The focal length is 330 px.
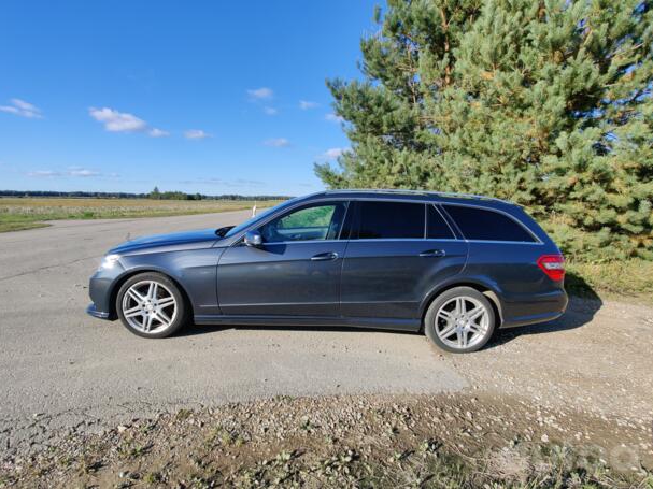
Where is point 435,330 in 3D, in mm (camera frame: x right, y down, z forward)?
(1144, 914, 3550)

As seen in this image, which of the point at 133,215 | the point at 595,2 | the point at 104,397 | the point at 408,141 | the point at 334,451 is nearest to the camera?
the point at 334,451

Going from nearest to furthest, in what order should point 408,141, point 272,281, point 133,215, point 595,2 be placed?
1. point 272,281
2. point 595,2
3. point 408,141
4. point 133,215

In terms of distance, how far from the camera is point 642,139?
18.7 ft

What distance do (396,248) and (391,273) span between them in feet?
0.87

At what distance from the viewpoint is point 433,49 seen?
1060 centimetres

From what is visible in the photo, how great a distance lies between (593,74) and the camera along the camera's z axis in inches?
236

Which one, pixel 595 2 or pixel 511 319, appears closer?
pixel 511 319

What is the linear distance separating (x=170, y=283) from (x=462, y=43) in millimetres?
7732

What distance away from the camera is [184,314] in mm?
3521

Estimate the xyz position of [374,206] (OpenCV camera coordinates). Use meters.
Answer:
(0.53, -0.41, 3.67)

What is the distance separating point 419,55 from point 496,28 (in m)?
4.45

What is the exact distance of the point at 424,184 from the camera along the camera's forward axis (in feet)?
33.4

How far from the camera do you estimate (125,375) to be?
2.77m

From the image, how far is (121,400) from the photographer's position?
2432 millimetres

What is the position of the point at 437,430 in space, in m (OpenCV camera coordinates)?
(0.76, 1.28, 2.30)

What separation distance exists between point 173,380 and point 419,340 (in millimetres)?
2586

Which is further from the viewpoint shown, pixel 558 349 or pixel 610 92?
pixel 610 92

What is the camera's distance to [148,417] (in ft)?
7.41

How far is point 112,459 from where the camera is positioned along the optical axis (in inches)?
73.4

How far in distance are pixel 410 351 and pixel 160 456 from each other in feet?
8.00

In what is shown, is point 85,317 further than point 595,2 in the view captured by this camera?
No

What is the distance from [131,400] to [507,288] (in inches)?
143
